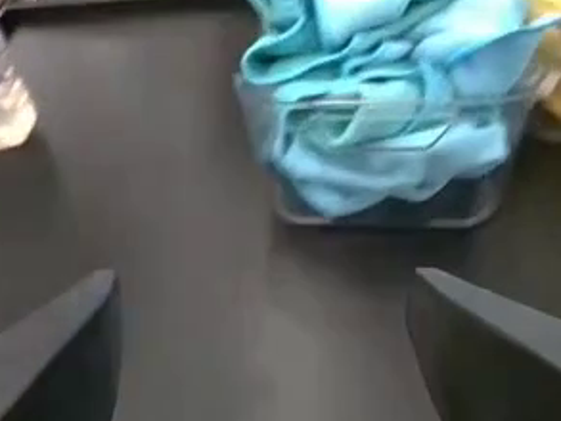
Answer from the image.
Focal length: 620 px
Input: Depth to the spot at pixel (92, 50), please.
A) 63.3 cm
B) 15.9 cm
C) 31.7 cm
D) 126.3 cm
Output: A
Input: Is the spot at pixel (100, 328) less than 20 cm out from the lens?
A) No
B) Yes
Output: B
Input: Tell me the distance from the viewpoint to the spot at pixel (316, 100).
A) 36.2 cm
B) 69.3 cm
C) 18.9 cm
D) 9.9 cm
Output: A
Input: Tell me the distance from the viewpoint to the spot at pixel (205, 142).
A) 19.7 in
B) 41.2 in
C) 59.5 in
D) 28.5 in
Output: A
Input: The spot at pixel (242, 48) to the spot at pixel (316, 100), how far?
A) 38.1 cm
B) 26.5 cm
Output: B
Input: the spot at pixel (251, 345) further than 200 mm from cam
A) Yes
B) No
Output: A
